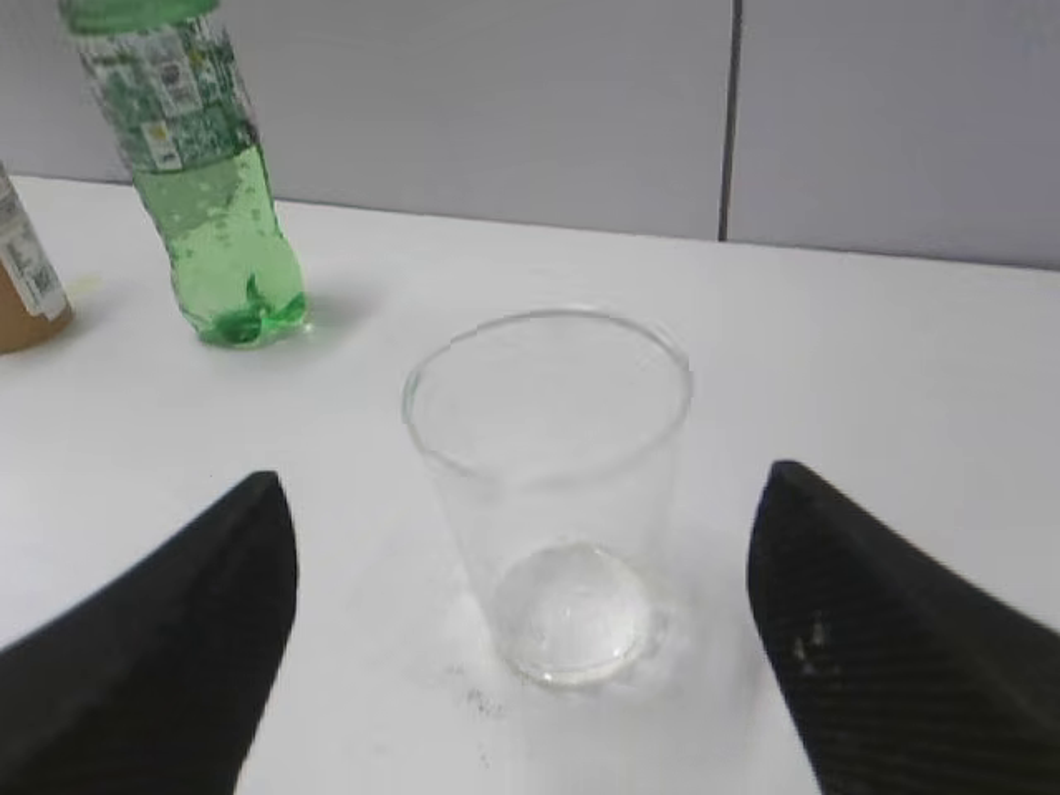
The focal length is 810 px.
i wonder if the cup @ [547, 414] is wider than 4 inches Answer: No
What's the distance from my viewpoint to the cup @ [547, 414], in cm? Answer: The cup @ [547, 414] sits about 26.4 centimetres away.
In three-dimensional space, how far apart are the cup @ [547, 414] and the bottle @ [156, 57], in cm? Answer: The distance is about 21.2 centimetres.
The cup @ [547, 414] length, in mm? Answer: I'd put the cup @ [547, 414] at 108 millimetres.
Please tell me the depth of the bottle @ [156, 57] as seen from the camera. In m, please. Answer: 0.321 metres, roughly.
